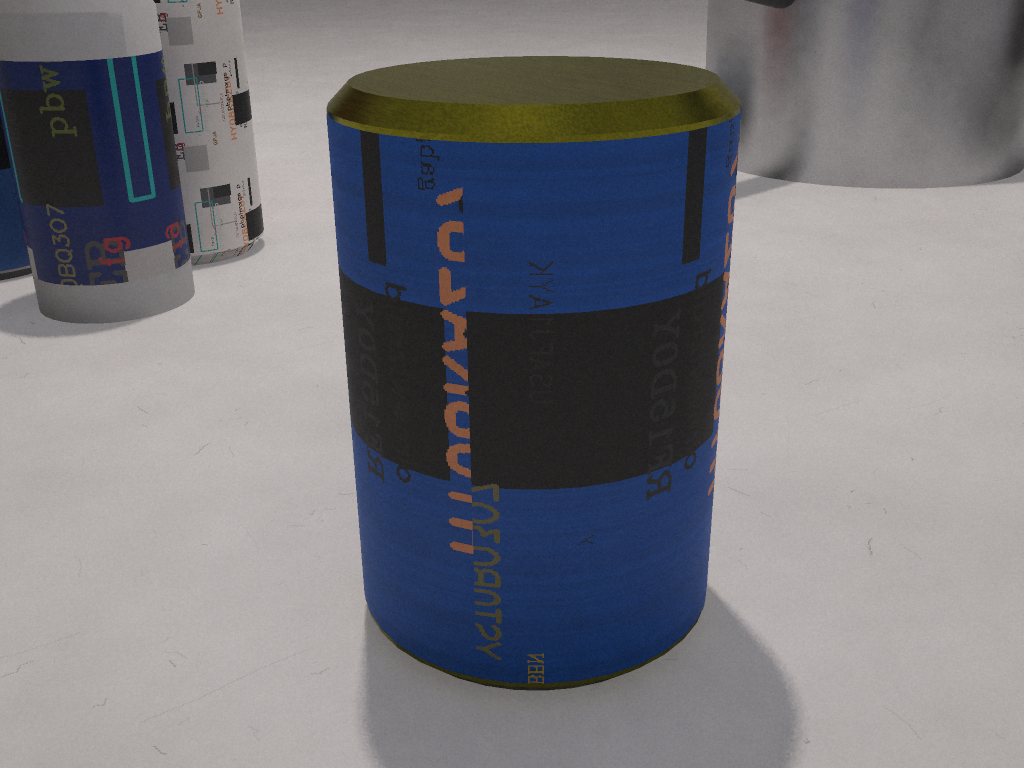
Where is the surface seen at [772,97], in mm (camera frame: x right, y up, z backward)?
(146, 161, -595)

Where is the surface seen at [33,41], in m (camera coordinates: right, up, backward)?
(-0.161, 0.116, -0.357)

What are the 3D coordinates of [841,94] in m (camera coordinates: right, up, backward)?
(0.178, 0.156, -0.571)

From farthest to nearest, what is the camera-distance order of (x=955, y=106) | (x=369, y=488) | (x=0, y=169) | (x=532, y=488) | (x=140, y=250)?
(x=955, y=106), (x=0, y=169), (x=140, y=250), (x=369, y=488), (x=532, y=488)

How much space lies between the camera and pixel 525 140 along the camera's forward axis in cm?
15.8

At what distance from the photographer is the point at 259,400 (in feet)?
1.084

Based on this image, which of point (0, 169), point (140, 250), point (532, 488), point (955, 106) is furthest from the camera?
point (955, 106)

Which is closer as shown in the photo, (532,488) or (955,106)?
(532,488)

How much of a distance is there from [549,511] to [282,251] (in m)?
0.331

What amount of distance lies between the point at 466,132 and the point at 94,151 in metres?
0.260

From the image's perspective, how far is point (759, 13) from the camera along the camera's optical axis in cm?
58.6

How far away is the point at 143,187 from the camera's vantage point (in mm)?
388

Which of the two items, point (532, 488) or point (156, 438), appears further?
point (156, 438)

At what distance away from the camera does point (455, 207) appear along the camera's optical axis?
0.538 ft

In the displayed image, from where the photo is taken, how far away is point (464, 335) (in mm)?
172

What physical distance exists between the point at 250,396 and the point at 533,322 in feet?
0.610

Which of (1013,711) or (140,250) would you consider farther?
(140,250)

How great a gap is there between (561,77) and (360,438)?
0.076 metres

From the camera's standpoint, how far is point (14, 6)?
1.164 feet

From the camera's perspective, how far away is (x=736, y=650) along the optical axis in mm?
214

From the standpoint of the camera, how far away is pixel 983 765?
0.184 meters

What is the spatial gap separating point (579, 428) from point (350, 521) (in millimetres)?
103

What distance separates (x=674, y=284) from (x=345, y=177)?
5.8 centimetres
